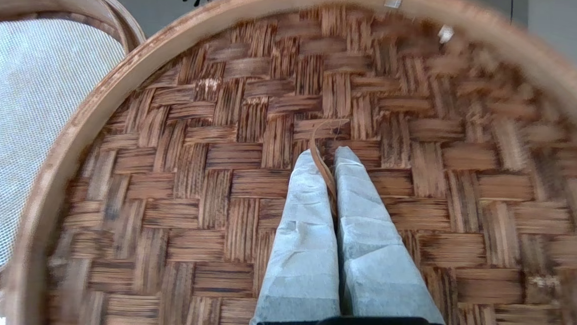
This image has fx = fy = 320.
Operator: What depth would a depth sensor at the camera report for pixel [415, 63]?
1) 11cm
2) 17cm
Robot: 2
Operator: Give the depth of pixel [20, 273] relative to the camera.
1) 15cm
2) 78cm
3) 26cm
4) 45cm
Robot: 1
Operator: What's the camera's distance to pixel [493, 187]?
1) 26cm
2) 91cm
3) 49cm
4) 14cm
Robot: 4
